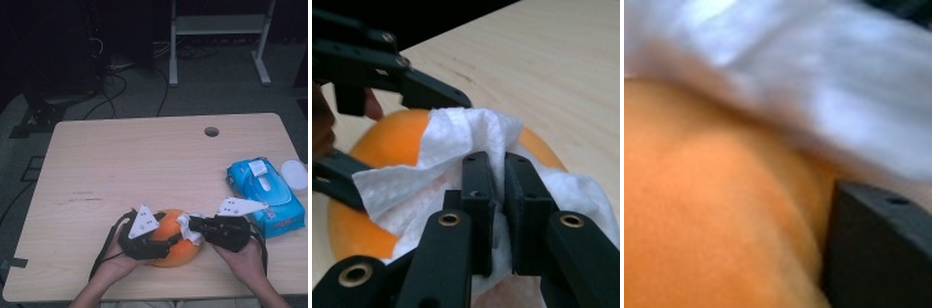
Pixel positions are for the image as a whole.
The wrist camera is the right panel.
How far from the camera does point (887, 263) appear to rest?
87mm

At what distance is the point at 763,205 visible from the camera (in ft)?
0.297

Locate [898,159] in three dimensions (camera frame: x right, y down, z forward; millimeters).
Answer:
(17, 1, 99)

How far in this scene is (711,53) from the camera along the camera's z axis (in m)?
0.100

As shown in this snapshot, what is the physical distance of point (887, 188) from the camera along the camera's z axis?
94 mm

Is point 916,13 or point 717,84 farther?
point 916,13

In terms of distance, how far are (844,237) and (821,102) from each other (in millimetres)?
22

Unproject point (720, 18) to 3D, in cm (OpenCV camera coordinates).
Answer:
(-0.9, -2.1, 9.9)

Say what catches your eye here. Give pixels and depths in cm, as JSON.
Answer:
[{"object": "wipe", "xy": [835, 79], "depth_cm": 10.3}]

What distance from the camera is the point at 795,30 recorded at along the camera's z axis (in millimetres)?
100

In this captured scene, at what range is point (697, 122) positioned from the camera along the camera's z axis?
0.091 metres

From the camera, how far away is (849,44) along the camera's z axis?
10.2 cm

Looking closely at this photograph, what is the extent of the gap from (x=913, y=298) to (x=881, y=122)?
3.3 centimetres

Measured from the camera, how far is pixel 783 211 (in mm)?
92

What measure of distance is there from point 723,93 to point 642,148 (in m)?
0.014

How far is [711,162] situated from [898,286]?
0.029m

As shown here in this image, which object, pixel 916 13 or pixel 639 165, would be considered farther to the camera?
pixel 916 13
